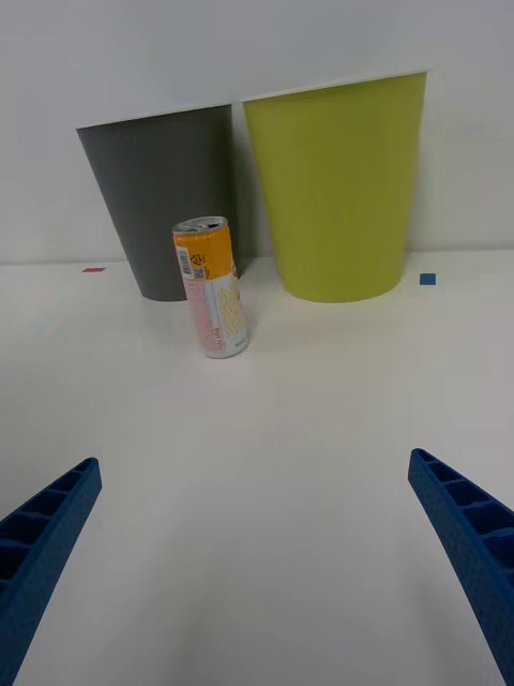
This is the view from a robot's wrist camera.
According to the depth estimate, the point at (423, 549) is 0.229 metres from the camera.
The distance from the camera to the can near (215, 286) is 0.392 metres.
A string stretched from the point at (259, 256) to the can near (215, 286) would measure 0.329 metres.
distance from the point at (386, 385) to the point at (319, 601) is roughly 0.191 metres
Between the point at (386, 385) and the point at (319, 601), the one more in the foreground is the point at (319, 601).
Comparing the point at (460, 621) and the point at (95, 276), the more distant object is the point at (95, 276).
